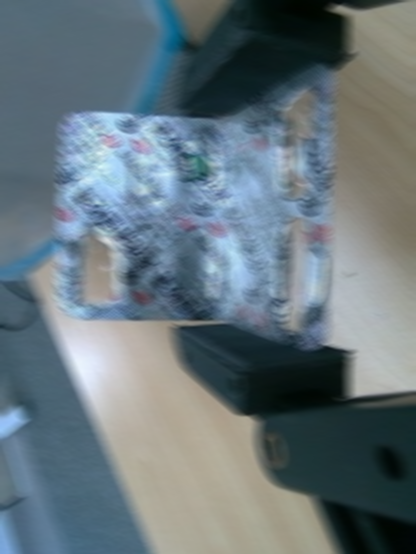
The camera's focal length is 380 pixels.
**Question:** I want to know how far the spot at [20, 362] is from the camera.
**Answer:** Maybe 1.47 metres.

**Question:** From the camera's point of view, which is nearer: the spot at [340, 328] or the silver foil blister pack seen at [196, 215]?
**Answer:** The silver foil blister pack seen at [196, 215] is in front.

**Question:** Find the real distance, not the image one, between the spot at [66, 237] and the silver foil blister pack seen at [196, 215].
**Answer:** ~0.05 metres

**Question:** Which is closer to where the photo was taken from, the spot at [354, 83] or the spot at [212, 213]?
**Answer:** the spot at [212, 213]

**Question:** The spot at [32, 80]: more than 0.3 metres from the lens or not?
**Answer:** No.

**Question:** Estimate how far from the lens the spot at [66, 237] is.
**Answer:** I'd say 0.13 metres.

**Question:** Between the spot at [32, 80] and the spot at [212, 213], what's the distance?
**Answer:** approx 0.10 metres

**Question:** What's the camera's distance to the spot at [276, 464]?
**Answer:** About 0.08 metres.

